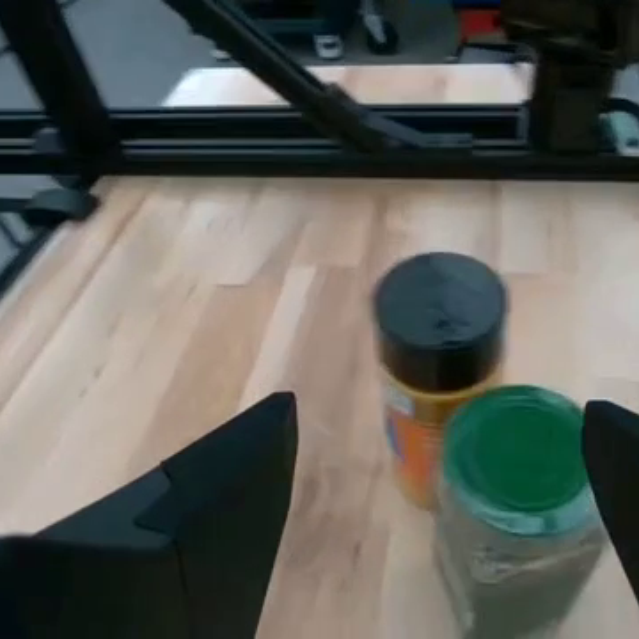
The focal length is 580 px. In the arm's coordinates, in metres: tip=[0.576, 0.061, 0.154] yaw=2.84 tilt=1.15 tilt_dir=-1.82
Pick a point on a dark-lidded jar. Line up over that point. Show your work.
Dark-lidded jar: pixel (441, 357)
Spot straight below the gripper: (454, 594)
Error right in the picture ≈ 0.000 m
Error up in the picture ≈ 0.053 m
Picture right, in the arm's axes = (cos(yaw), sin(yaw)) = (cos(2.84), sin(2.84)) = (-0.955, 0.297)
Picture up, in the arm's axes = (-sin(yaw), cos(yaw)) = (-0.297, -0.955)
Move = error right × picture right + error up × picture up = 0.000 × (-0.955, 0.297) + 0.053 × (-0.297, -0.955) = (-0.016, -0.051) m
Goal = tip + move = (0.576, 0.061) + (-0.016, -0.051) = (0.560, 0.010) m
Length of the move = √((-0.016)² + (-0.051)²) = 0.053 m
Lined up before the move (within 0.02 m)? 0.053 ≥ 0.02, so no
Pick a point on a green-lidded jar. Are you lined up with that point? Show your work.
Green-lidded jar: pixel (520, 480)
Spot straight below the gripper: (454, 594)
Error right in the picture ≈ 0.019 m
Error up in the picture ≈ 0.011 m
Picture right, in the arm's axes = (cos(yaw), sin(yaw)) = (cos(2.84), sin(2.84)) = (-0.955, 0.297)
Picture up, in the arm's axes = (-sin(yaw), cos(yaw)) = (-0.297, -0.955)
Move = error right × picture right + error up × picture up = 0.019 × (-0.955, 0.297) + 0.011 × (-0.297, -0.955) = (-0.021, -0.005) m
Goal = tip + move = (0.576, 0.061) + (-0.021, -0.005) = (0.555, 0.056) m
Length of the move = √((-0.021)² + (-0.005)²) = 0.022 m
Lined up (within 0.02 m)? 0.022 ≥ 0.02, so no
